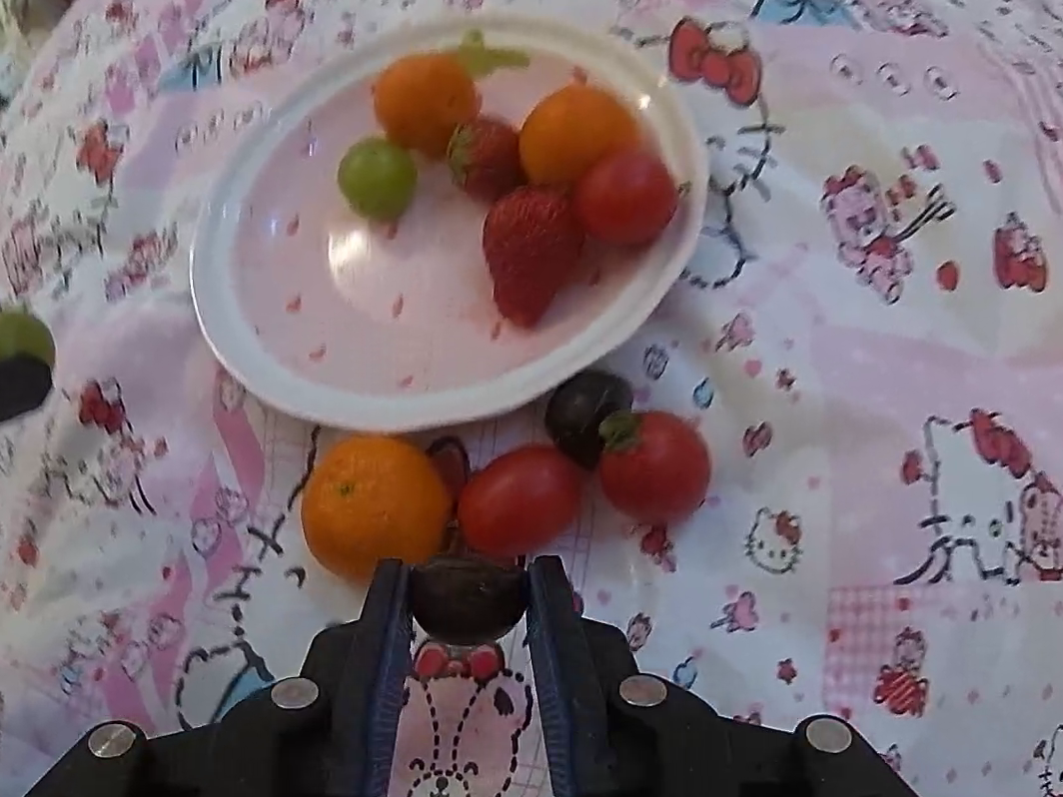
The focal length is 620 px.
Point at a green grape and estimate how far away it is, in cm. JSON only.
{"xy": [377, 179], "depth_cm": 22.0}
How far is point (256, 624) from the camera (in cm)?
17.5
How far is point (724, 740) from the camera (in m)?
0.06
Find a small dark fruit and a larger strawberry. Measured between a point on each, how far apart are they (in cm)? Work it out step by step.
Small dark fruit: at (469, 598), depth ≈ 11.8 cm
Larger strawberry: at (531, 250), depth ≈ 19.0 cm
Gap across the image ≈ 9.1 cm
Depth gap = 19.0 − 11.8 = 7.2 cm
Total distance = √(gap across the image² + depth gap²) = √(9.1² + 7.2²) = 11.6 cm
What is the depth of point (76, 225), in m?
0.28
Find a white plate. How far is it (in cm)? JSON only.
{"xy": [255, 347], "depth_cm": 21.1}
